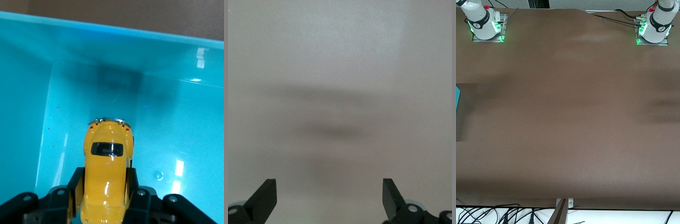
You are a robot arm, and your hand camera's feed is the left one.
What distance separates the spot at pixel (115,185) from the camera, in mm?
That's 147 mm.
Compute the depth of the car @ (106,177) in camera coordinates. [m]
Somewhere near 0.148 m.
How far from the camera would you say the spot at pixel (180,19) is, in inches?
Approximately 7.4 in.
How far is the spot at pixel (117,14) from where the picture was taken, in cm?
Depth: 20.1 cm.
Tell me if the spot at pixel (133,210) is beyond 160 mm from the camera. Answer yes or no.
No
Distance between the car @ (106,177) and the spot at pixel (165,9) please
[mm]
That's roughly 179 mm.
